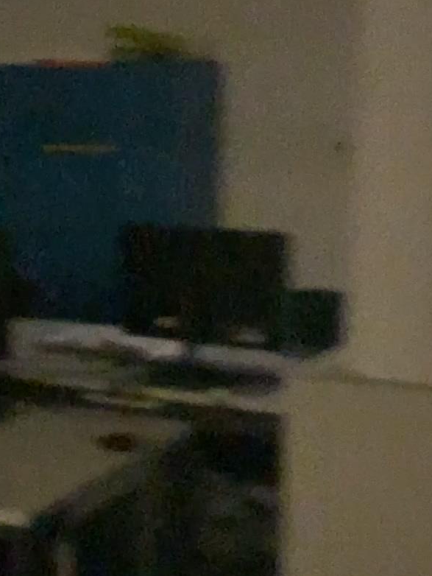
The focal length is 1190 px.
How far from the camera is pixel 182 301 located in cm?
353

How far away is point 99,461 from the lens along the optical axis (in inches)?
110

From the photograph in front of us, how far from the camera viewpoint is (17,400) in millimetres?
3324

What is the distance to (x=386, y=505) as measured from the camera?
2.60 m

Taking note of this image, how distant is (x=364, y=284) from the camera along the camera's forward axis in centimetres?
263

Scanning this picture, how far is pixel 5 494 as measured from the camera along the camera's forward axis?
255cm

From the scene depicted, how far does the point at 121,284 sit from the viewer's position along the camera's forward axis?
3.62 m

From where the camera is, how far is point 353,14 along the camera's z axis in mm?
2558

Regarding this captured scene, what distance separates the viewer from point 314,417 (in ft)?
8.54
